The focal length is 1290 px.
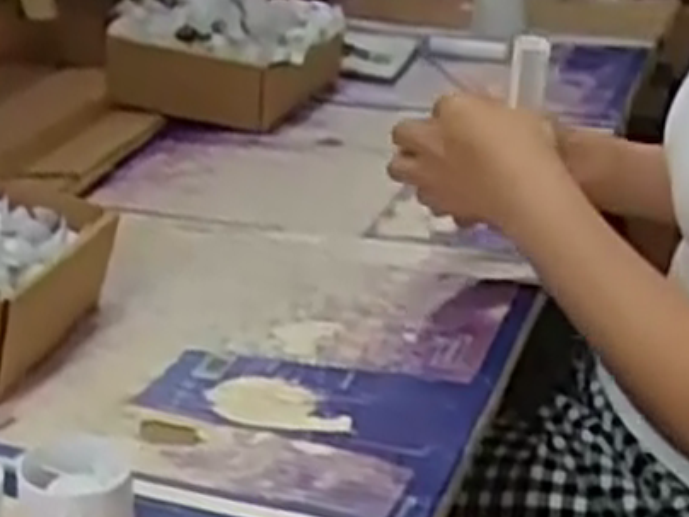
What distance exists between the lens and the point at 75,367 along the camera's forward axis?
2.513 feet

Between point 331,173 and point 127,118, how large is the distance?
0.259 metres

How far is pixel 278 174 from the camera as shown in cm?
109.7

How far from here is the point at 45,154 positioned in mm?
1320

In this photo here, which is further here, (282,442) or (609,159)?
(609,159)

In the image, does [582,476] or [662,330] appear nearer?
[662,330]

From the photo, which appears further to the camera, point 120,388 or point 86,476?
point 120,388

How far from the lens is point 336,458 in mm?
674

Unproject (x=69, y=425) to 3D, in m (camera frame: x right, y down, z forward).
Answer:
(-0.151, 0.092, 0.701)

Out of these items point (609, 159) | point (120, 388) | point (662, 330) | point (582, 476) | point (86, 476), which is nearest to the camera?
point (86, 476)

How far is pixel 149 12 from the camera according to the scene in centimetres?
125.8

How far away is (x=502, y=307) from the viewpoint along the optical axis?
872 millimetres

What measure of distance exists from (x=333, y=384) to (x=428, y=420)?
68mm

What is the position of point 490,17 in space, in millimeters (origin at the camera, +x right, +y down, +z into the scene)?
(195, -323, 1751)

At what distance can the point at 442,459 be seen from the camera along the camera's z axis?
2.199 feet

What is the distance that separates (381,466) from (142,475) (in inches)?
4.80

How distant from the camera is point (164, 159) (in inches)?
44.83

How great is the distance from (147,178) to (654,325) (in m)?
0.553

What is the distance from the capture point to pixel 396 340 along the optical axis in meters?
0.814

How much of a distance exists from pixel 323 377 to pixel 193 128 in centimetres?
53.0

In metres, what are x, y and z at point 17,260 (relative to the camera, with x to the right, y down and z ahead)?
(-0.207, 0.001, 0.806)

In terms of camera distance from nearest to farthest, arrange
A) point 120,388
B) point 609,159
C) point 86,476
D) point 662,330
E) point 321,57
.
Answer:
point 86,476 → point 662,330 → point 120,388 → point 609,159 → point 321,57

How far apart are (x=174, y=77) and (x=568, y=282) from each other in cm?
59.5
